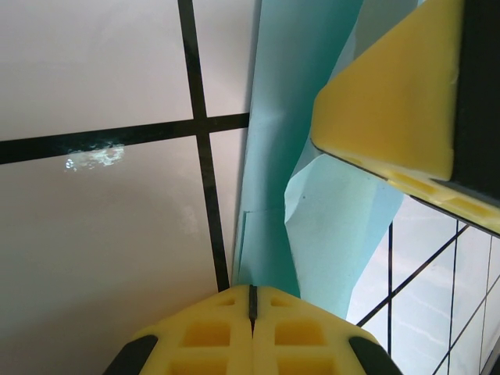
Q1. Could you work out the full three-part move from my fingertips to the turquoise paper plane at <269, 196>? Report lengths in cm. Roughly is fine.
A1. 1 cm right, 3 cm up and 2 cm forward.

